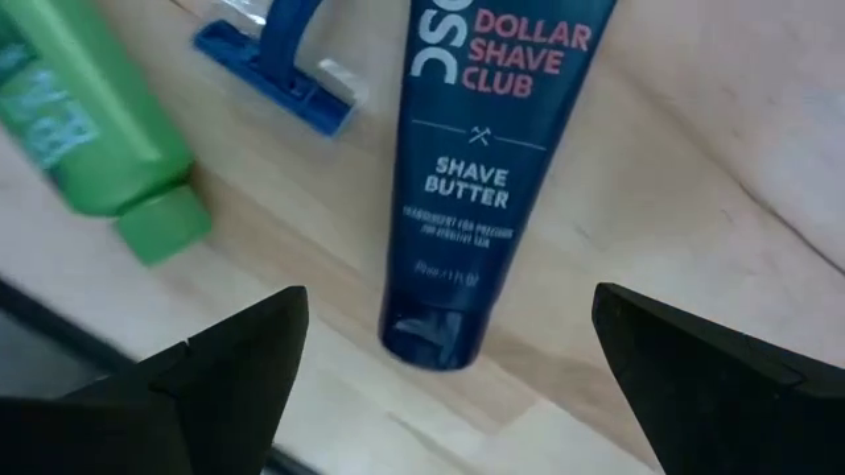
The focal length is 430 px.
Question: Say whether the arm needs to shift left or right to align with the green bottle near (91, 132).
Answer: Left.

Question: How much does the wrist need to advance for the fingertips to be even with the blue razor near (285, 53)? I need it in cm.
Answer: Approx. 1.1cm.

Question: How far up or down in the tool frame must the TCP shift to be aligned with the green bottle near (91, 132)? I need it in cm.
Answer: 4.3cm up.

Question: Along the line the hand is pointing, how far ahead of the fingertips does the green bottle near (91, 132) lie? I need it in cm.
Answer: Approx. 0.8cm.

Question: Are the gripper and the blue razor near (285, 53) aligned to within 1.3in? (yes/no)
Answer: No.

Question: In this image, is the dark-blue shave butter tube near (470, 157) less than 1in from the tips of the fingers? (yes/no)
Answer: No.

